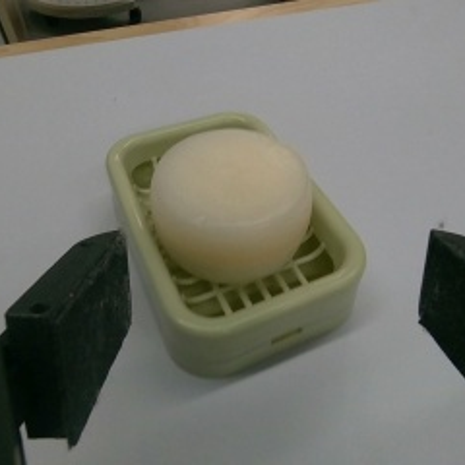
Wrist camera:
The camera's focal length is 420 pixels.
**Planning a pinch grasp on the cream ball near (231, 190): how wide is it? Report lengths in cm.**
6.3 cm

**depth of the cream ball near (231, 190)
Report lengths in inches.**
6.3 in

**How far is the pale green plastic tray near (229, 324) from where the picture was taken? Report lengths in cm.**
14.4 cm

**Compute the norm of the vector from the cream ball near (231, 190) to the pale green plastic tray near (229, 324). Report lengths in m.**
0.050 m

